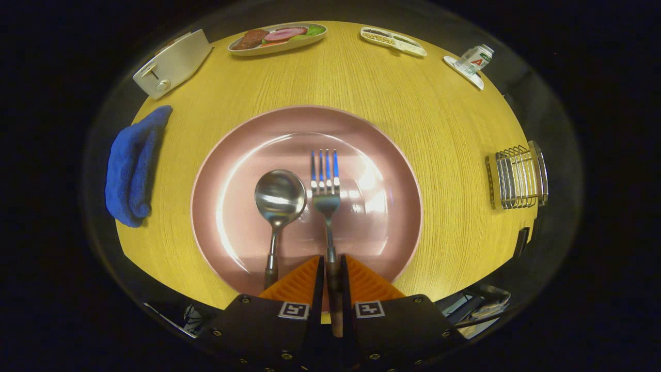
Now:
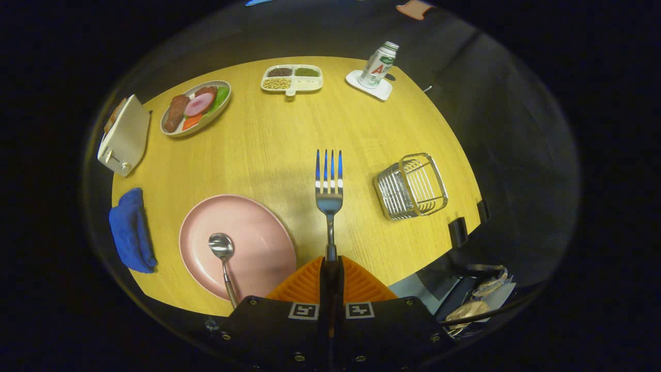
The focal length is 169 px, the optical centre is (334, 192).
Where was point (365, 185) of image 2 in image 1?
[480, 162]
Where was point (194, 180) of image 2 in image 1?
[261, 96]
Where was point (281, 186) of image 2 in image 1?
[399, 129]
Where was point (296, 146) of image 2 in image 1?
[414, 94]
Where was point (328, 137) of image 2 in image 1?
[443, 100]
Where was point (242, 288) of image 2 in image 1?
hidden
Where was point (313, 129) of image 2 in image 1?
[428, 85]
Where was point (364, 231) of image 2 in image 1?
[475, 216]
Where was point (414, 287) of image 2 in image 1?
hidden
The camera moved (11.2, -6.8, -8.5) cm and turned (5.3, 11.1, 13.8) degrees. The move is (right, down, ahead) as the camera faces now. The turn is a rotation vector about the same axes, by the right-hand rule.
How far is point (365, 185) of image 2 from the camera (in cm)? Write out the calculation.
Match in image 1: (480, 162)
Lens distortion: too large to triangulate
Depth by eye: about 31.8 cm
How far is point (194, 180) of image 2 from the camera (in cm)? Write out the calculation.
Match in image 1: (261, 96)
Lens distortion: too large to triangulate
Depth by eye: about 24.2 cm
